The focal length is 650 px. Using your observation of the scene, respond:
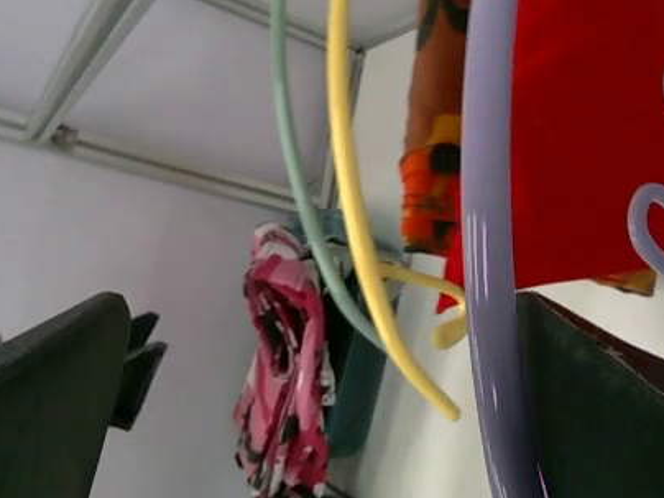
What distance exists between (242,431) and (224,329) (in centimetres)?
18.6

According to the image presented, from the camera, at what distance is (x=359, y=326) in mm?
370

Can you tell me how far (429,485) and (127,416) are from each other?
0.366 m

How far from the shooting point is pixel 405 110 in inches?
38.69

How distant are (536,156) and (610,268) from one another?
6.8 centimetres

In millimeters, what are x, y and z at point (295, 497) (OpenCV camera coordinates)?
(-46, 310, 823)

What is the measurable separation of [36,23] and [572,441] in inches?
39.07

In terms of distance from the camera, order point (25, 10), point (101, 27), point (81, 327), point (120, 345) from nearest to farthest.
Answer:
point (81, 327), point (120, 345), point (101, 27), point (25, 10)

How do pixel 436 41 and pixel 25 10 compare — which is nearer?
pixel 436 41

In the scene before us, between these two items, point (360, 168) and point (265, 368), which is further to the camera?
point (360, 168)

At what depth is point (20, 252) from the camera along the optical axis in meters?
0.918

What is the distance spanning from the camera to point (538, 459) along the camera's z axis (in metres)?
0.130

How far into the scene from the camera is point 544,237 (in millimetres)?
307

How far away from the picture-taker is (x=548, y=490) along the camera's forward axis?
0.127 metres

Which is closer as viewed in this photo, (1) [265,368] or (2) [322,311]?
(2) [322,311]

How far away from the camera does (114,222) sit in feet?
3.210

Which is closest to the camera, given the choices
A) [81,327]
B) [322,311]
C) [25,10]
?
[81,327]

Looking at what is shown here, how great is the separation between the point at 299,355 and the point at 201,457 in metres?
0.394

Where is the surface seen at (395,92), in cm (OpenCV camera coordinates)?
(10.1, -25.0, 101.6)

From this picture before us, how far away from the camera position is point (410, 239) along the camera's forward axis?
0.389 metres

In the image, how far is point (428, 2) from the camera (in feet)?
1.317

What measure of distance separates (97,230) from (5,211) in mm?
128

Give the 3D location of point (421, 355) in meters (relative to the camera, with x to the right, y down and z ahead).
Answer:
(0.115, 0.136, 0.832)
